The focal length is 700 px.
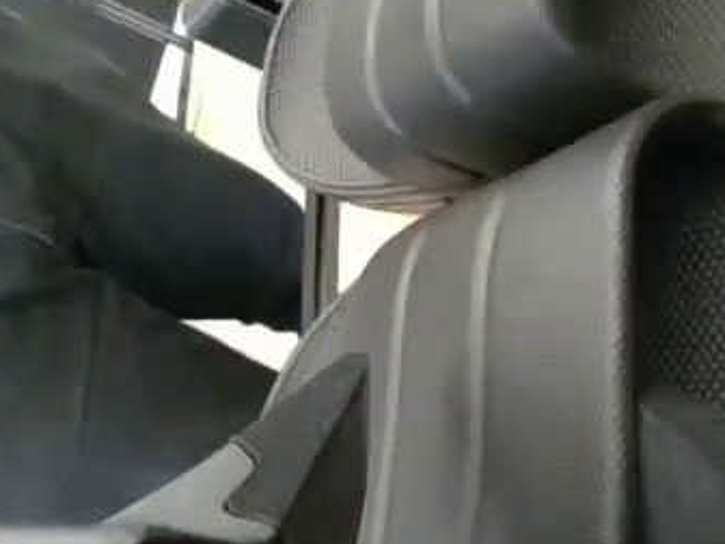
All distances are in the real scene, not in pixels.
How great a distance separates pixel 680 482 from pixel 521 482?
0.028 m

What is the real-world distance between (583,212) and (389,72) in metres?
0.064

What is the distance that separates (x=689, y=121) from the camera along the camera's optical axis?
10.2cm

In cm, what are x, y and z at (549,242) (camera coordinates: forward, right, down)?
(10.0, 2.7, -0.4)

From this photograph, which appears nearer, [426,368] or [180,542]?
[180,542]

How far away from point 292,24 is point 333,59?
0.193ft

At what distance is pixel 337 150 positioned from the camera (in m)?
0.191

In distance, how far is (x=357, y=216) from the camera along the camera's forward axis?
0.749ft

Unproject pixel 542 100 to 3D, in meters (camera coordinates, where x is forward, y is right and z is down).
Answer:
(0.120, 0.032, -0.030)

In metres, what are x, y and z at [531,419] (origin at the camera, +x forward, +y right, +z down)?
(0.096, 0.024, 0.021)

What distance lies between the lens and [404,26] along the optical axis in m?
0.137

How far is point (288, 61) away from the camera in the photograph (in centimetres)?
21.4

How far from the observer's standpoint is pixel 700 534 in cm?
6.8

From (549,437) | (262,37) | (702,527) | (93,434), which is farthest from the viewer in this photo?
(93,434)

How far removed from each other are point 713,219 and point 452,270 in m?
0.044

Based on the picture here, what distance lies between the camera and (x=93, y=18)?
6.752 ft

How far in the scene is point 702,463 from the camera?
67 mm

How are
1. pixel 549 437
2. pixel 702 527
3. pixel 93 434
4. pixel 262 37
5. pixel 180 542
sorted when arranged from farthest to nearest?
pixel 93 434
pixel 262 37
pixel 549 437
pixel 702 527
pixel 180 542

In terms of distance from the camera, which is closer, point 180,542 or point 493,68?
point 180,542

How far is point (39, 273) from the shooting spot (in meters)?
0.504

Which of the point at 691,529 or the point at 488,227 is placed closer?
the point at 691,529
